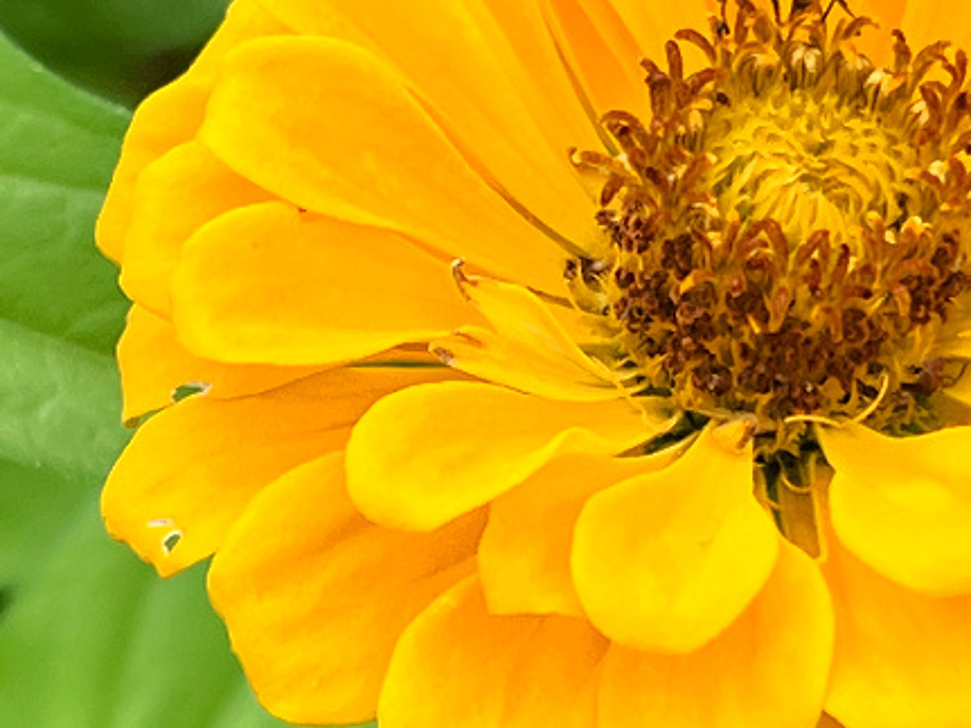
Question: Tell me the width of the flower disc florets in the real world. A rough figure will do. Spell it out.
Answer: One inch.

Question: Pick the nearer of the flower disc florets and the curled petal @ (499, 720).
Answer: The curled petal.

